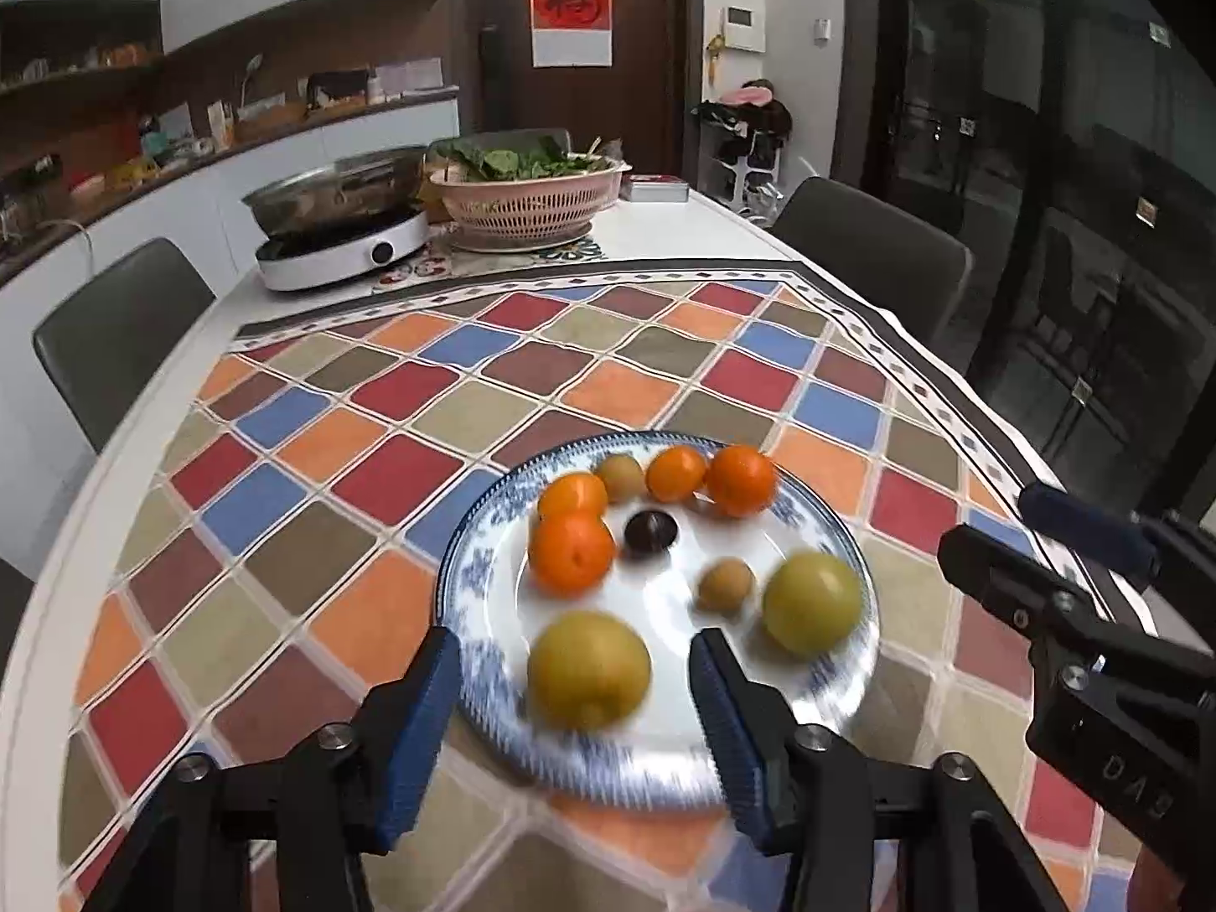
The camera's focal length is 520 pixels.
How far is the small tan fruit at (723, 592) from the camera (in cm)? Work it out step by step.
Actual span ≈ 2.8 cm
Endpoints: (718, 614), (733, 557)
Apparent span = √((733 - 718)² + (614 - 557)²) = 59 px
Depth = focal length × actual span / apparent span = 520 × 2.8 / 59 = 24.7 cm
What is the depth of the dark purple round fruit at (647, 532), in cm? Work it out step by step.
Actual span ≈ 2.7 cm
Endpoints: (623, 532), (677, 532)
Apparent span = 677 - 623 = 54 px
Depth = focal length × actual span / apparent span = 520 × 2.7 / 54 = 26.0 cm
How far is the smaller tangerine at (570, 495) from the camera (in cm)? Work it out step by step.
Actual span ≈ 3.4 cm
Endpoints: (540, 496), (607, 494)
Apparent span = √((607 - 540)² + (496 - 494)²) = 67 px
Depth = focal length × actual span / apparent span = 520 × 3.4 / 67 = 26.4 cm
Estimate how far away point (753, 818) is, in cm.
6.9
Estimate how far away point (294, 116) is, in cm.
119.1
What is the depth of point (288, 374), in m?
0.41
